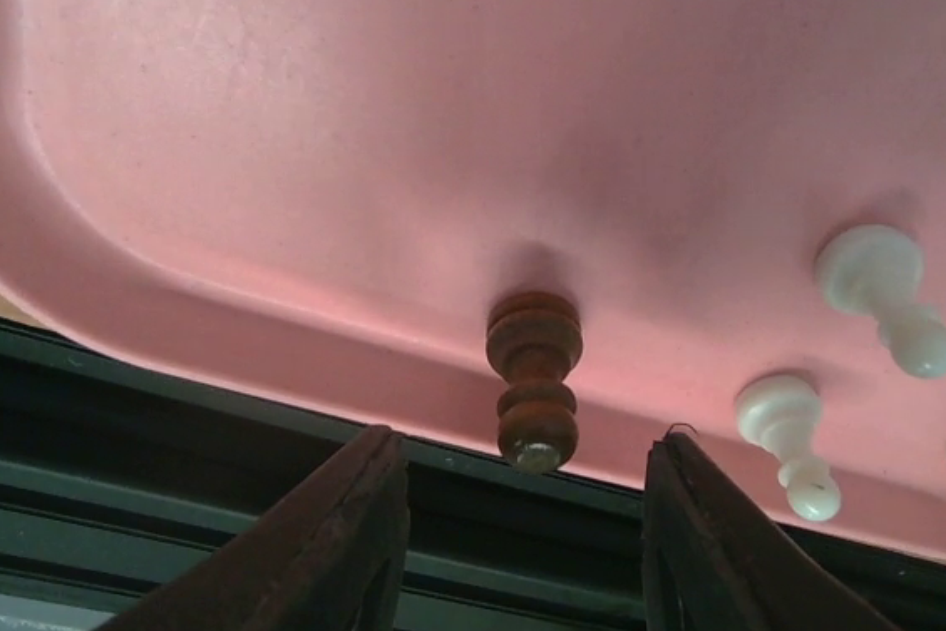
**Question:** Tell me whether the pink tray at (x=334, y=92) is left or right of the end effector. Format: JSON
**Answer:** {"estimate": "left"}

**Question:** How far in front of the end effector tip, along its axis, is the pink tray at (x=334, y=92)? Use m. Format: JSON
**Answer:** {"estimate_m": 0.017}

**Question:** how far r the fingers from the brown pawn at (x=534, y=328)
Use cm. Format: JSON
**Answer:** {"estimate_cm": 2.1}

